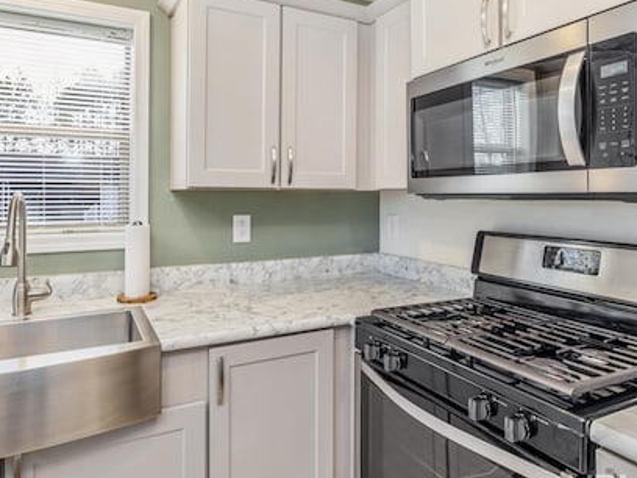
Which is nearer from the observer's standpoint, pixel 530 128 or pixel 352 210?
pixel 530 128

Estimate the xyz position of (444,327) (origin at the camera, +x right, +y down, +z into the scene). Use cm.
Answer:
(37, 26, 144)

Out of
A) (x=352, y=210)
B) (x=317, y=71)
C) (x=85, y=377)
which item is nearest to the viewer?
(x=85, y=377)

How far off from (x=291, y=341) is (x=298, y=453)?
37 cm

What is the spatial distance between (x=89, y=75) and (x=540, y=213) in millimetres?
1770

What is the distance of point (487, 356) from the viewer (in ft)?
3.78

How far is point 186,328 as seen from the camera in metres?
1.41

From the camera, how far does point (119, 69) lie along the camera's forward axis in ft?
6.23

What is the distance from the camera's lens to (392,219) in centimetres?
246

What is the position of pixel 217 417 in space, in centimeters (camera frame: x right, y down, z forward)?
(-30, 53, 138)

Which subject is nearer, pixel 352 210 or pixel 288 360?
pixel 288 360

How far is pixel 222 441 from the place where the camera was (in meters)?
1.39

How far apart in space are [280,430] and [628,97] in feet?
4.18

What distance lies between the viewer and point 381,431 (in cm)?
148

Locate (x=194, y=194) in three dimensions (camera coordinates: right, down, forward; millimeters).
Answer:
(-541, -192, 2039)

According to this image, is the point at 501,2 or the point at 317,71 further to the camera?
the point at 317,71

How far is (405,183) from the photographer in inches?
77.2

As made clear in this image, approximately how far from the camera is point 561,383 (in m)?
0.99

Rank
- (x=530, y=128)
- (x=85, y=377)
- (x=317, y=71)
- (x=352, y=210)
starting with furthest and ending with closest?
(x=352, y=210), (x=317, y=71), (x=530, y=128), (x=85, y=377)

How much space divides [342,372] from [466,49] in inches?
43.7

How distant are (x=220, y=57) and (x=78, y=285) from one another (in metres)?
1.02

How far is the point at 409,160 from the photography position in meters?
1.78

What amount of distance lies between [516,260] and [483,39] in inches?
29.3
